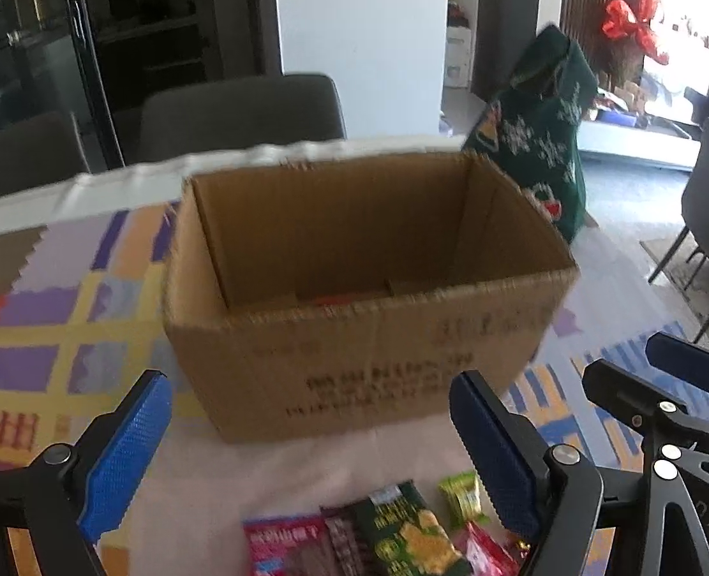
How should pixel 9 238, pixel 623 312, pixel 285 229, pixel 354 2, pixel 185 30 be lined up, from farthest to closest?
pixel 185 30, pixel 354 2, pixel 9 238, pixel 623 312, pixel 285 229

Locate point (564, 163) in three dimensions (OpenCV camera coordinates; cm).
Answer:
(23.2, -13.0, 36.8)

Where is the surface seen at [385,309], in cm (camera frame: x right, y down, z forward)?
(1.5, 1.0, 18.2)

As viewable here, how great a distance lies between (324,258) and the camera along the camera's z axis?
34.3cm

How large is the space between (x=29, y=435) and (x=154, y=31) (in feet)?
10.881

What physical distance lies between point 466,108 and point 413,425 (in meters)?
3.158

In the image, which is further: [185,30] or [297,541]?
[185,30]

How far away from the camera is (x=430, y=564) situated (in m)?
0.191

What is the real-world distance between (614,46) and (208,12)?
8.076 feet

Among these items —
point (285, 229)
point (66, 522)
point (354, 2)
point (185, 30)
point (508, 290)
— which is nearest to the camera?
point (66, 522)

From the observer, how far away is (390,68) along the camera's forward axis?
126.2cm

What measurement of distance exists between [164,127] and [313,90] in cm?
27.7

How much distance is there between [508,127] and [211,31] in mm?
1424

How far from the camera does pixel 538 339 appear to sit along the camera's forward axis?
242 millimetres

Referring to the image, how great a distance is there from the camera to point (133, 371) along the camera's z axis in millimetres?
312

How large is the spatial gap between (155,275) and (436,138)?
533mm

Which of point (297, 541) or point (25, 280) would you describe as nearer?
point (297, 541)

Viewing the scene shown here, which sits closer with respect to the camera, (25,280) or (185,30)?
(25,280)

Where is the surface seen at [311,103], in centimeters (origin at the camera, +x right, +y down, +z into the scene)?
(-7.0, -32.7, 64.0)

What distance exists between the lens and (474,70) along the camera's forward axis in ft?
10.228

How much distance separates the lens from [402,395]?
25.5cm

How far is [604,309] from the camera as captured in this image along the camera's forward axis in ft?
1.252

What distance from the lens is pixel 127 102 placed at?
269.9 cm
